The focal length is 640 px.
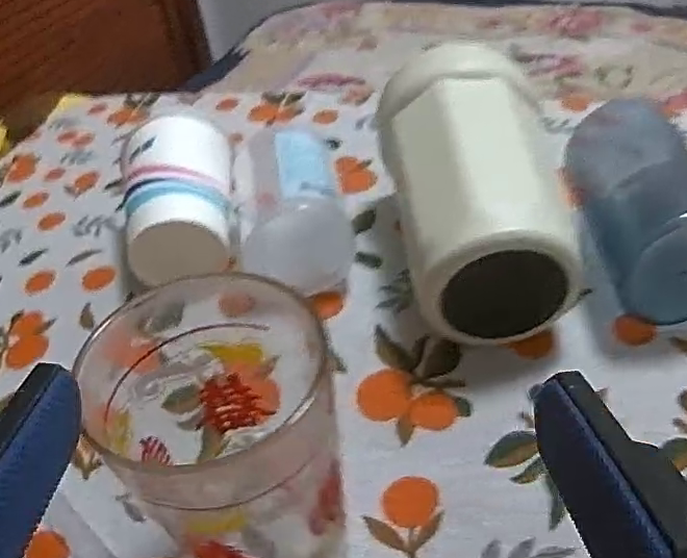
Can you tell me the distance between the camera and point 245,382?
7.32 inches

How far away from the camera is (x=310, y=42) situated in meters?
1.275

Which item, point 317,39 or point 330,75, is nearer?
point 330,75

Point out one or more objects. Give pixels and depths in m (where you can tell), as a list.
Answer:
- clear plastic cup (295,206)
- cream mug (477,191): 0.248 m
- blue tumbler (649,206): 0.250 m
- white striped cup (175,201): 0.306 m
- clear glass cup (222,435)

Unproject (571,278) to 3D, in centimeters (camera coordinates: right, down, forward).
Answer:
(9.2, 0.1, 24.8)

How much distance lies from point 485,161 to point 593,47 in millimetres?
1055

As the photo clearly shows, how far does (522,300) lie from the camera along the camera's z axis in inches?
10.04

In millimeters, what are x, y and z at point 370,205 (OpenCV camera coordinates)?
(16, -43, 374)

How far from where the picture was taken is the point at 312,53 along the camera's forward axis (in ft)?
3.989

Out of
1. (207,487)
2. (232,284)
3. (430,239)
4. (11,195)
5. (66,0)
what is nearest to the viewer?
(207,487)

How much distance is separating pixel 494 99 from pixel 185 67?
1.279m

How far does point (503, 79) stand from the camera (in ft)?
0.983

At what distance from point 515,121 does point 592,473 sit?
0.215 meters

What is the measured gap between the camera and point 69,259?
1.220ft

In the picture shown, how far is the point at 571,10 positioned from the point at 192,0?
97.0 centimetres

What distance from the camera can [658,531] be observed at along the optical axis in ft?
0.243

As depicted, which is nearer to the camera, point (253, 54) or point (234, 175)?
point (234, 175)

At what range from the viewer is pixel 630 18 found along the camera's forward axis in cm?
122.8
